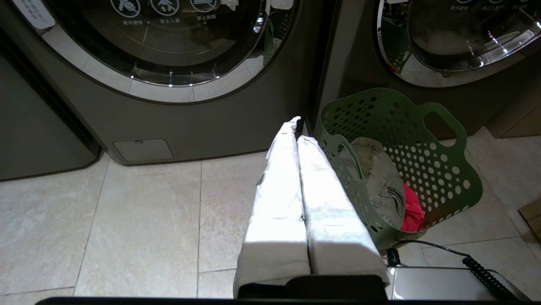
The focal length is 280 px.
The depth of the spot at pixel (512, 117) exceeds that of the spot at pixel (23, 22) by 0.502 m.
Looking through the camera, the basket @ (422, 169) is about 0.775 m away.
A straight line from the spot at pixel (455, 159) to the spot at pixel (527, 289) would be 0.527 m long.
The depth of the spot at pixel (57, 166) is 0.975 m.
The spot at pixel (527, 289) is at a depth of 0.822 m.
For the spot at pixel (455, 159) versus the spot at pixel (501, 167), the deeper object is the spot at pixel (501, 167).
Looking through the camera, the spot at pixel (163, 219) is about 0.935 m away.
